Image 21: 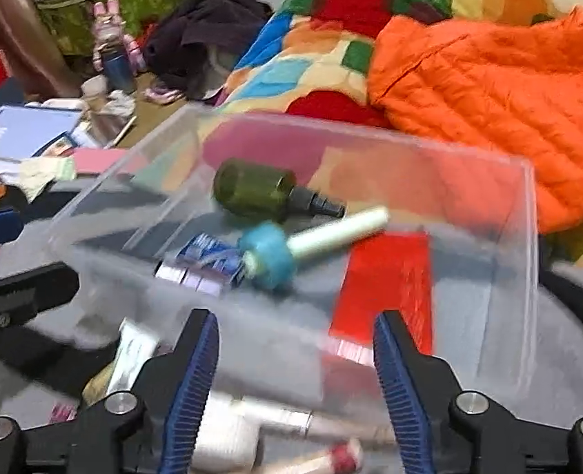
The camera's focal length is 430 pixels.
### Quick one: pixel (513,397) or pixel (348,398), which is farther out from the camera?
Pixel (348,398)

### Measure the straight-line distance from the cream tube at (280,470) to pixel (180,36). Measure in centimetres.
96.7 cm

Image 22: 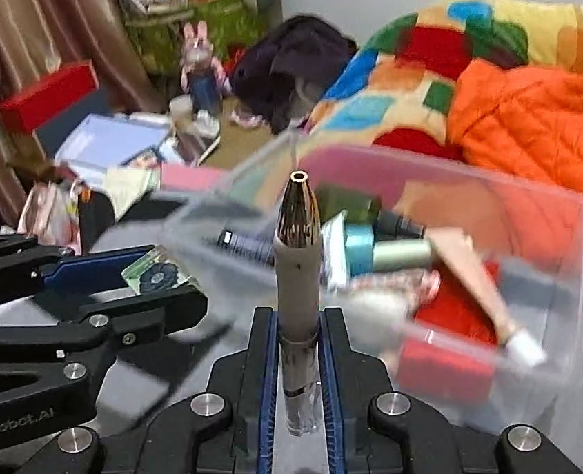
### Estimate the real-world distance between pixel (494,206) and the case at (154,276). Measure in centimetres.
23.6 cm

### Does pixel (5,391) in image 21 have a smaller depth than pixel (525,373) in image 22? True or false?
False

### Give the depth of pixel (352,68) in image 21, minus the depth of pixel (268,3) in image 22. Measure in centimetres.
-100.4 cm

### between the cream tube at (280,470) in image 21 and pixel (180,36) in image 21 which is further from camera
Pixel (180,36) in image 21

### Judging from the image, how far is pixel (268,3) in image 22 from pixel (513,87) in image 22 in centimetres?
144.3 cm

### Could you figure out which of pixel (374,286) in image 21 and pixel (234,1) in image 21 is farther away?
Pixel (234,1) in image 21

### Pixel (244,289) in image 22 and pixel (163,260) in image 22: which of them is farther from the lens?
Pixel (244,289) in image 22

